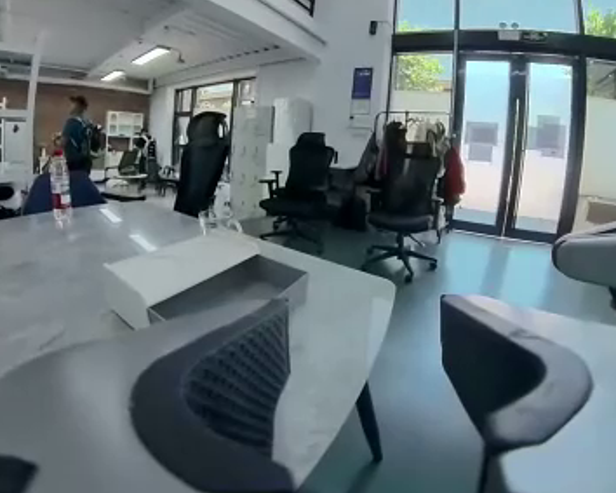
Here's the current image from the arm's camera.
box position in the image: x=204, y=276
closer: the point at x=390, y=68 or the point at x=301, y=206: The point at x=301, y=206.
